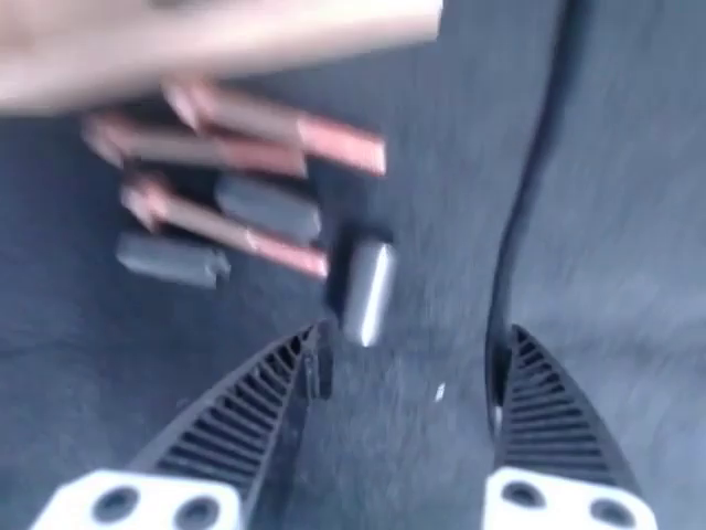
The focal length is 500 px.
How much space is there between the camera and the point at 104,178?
19.2cm

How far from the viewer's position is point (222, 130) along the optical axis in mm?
178

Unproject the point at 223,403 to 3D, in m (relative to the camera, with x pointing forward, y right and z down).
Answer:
(0.098, -0.028, 0.027)

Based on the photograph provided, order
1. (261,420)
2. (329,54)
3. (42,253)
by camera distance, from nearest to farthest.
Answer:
1. (261,420)
2. (329,54)
3. (42,253)

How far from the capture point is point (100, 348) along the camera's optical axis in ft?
0.679

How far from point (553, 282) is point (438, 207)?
0.161 ft

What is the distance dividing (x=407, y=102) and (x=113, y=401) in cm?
17.1

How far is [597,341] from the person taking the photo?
182 mm

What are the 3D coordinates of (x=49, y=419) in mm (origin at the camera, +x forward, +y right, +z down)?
(217, -138, 67)

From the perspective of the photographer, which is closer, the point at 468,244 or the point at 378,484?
the point at 468,244

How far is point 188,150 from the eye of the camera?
177 mm

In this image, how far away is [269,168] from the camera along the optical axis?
0.585ft

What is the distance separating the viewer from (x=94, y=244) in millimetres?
198

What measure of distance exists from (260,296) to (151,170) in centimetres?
6.2

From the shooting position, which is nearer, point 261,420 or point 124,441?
point 261,420

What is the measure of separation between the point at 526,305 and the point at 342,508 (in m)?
0.117

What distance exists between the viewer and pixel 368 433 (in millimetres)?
203

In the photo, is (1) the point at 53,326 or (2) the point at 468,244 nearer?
(2) the point at 468,244

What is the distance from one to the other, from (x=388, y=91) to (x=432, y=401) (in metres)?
0.118

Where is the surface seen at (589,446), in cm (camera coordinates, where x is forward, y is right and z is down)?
(8.8, 4.0, 3.2)

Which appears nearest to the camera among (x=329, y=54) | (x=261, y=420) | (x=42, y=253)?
(x=261, y=420)

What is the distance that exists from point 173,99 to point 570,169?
0.137m

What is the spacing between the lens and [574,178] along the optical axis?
0.169 meters
